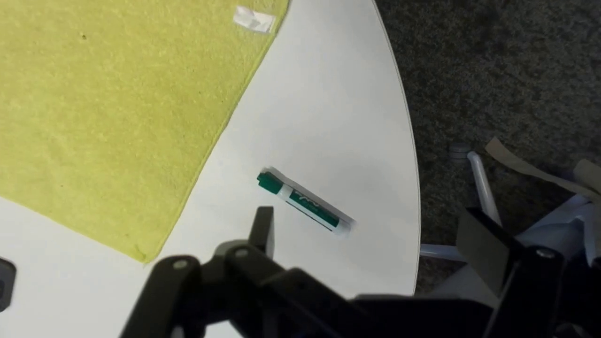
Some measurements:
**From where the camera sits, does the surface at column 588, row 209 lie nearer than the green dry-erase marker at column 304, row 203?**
No

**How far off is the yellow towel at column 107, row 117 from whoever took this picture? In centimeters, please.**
37.2 centimeters

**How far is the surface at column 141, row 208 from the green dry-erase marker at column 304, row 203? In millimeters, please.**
195 millimeters

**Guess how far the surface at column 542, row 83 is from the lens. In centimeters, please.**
107.9 centimeters

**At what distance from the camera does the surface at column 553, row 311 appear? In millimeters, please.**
83 millimeters

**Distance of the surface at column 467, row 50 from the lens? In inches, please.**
41.8 inches

